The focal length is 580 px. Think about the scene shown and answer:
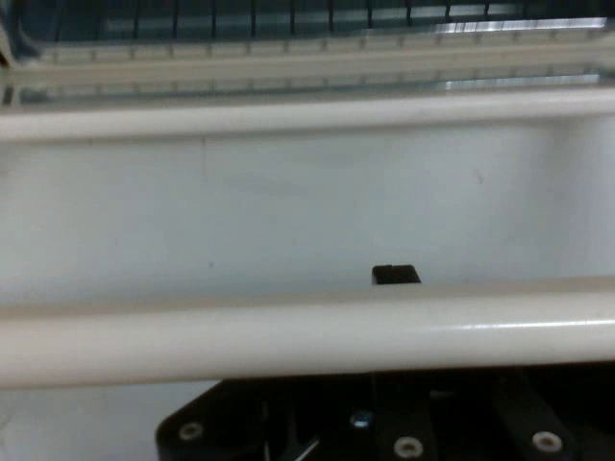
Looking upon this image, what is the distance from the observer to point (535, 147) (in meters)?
0.385

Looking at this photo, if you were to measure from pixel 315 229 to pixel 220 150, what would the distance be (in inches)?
3.36

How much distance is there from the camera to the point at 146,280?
1.125ft

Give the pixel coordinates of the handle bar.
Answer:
(307,331)

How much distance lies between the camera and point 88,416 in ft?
1.007

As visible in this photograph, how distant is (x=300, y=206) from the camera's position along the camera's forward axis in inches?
14.38

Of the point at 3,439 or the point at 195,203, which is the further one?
the point at 195,203

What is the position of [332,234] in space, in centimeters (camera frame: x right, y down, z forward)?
(1.5, 0.3, 35.6)

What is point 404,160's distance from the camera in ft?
1.249

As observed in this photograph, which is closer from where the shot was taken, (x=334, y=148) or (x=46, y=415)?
(x=46, y=415)

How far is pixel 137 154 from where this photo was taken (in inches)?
15.02

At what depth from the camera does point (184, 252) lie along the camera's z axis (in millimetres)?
351

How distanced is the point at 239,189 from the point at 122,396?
0.460 ft

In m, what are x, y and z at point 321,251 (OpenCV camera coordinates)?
(0.008, 0.013, 0.351)

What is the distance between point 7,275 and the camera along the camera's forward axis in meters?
0.345

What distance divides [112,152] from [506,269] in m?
0.259
